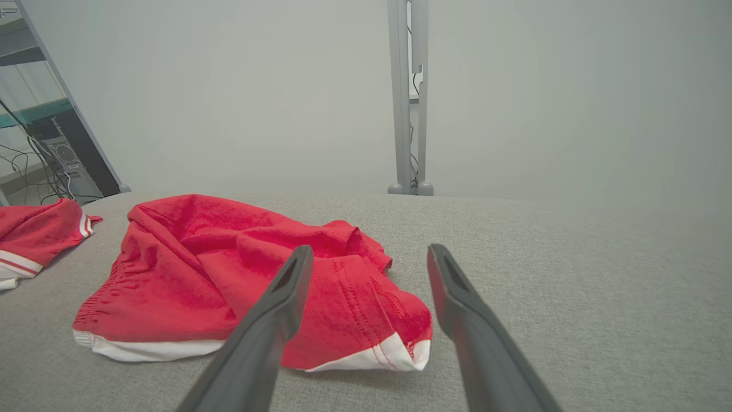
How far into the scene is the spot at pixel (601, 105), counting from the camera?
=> Its depth is about 55.1 centimeters.
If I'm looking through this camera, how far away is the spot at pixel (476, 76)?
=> 58.2 centimeters, roughly.
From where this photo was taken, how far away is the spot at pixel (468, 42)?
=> About 55.3 centimeters.
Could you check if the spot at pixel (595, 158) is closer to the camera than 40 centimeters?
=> no
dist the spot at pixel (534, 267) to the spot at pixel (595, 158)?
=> Roughly 51.7 centimeters in a straight line.
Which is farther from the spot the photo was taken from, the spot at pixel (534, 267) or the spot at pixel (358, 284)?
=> The spot at pixel (534, 267) is more distant.
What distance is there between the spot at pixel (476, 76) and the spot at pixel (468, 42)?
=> It's about 6.8 centimeters.
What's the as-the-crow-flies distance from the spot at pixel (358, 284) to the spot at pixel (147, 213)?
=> They're about 21.4 centimeters apart.
